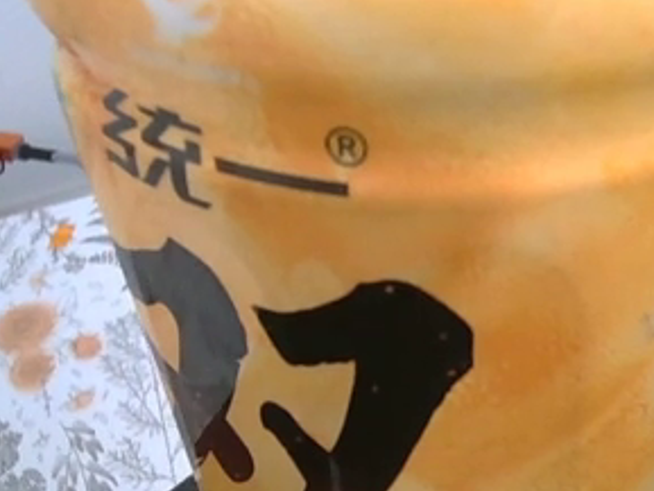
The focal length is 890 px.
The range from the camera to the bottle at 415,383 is 6.0 cm.
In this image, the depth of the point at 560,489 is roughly 6.6 cm.
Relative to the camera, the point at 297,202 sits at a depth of 5.5 cm.
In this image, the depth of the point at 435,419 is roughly 6.2 cm.
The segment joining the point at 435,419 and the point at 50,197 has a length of 75.0 cm.
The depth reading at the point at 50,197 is 77.3 cm.
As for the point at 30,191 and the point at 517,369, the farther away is the point at 30,191.
